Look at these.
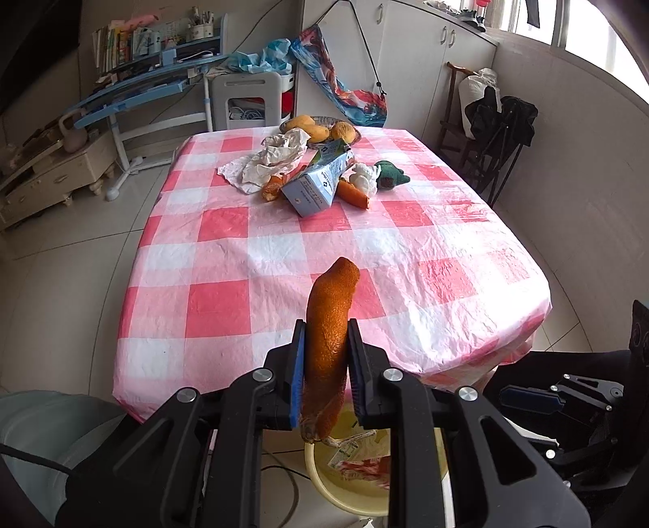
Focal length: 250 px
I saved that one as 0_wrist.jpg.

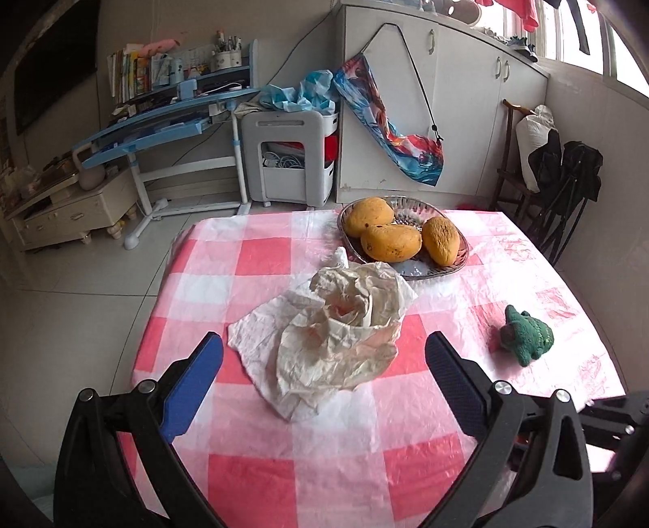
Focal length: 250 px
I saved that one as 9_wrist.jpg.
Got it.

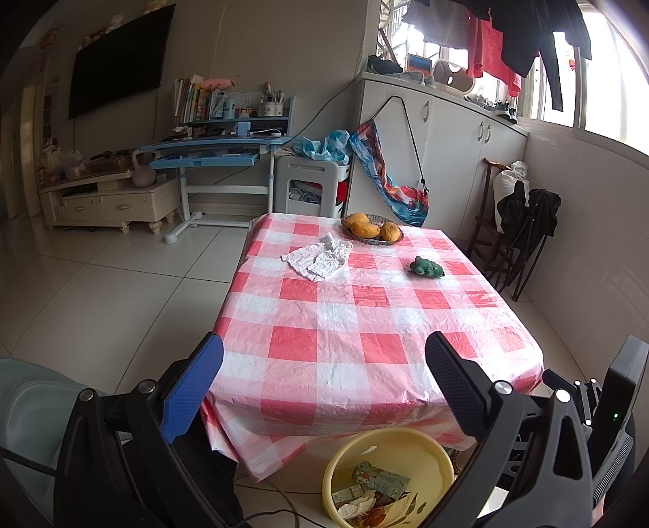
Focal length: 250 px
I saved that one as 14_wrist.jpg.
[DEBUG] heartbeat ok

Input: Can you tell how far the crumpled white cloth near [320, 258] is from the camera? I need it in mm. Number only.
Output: 464
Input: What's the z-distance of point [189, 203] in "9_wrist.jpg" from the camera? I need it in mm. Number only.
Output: 1196
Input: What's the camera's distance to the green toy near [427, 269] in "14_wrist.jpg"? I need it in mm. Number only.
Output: 441
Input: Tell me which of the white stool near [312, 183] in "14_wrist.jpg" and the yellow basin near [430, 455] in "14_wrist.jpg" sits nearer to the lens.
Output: yellow basin
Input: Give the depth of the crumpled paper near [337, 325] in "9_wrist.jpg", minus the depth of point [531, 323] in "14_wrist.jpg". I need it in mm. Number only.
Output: -822
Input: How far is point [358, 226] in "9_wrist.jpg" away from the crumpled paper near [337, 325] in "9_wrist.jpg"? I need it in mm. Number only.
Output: 132
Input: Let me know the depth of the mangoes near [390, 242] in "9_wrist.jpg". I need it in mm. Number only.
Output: 225
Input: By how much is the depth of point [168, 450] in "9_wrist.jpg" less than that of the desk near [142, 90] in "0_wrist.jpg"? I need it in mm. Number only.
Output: 577
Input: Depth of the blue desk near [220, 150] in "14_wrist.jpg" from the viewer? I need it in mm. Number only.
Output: 1056
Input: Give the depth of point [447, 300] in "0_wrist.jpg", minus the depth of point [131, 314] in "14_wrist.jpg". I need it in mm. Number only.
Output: -566
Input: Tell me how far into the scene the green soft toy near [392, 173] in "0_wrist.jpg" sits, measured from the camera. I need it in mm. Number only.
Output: 321
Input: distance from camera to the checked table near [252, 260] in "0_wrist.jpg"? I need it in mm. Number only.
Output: 230
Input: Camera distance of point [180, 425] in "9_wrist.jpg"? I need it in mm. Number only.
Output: 61
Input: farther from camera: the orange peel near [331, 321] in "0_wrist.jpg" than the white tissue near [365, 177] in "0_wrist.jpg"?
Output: No
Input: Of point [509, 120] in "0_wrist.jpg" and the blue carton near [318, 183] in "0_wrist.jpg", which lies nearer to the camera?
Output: blue carton near [318, 183] in "0_wrist.jpg"
